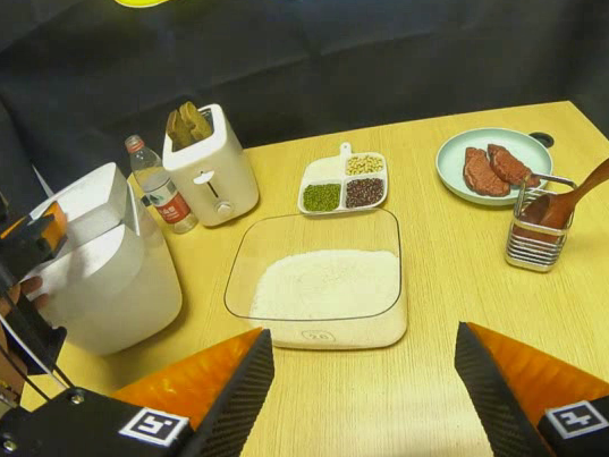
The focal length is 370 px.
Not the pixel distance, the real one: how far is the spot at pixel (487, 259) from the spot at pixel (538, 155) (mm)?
252 mm
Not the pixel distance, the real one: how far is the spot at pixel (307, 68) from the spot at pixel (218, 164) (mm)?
355 mm
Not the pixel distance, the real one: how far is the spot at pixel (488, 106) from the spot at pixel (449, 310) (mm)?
627 mm
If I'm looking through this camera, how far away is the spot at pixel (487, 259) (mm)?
445 mm
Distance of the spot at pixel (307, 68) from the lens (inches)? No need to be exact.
29 in
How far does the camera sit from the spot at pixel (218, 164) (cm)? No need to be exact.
57 cm
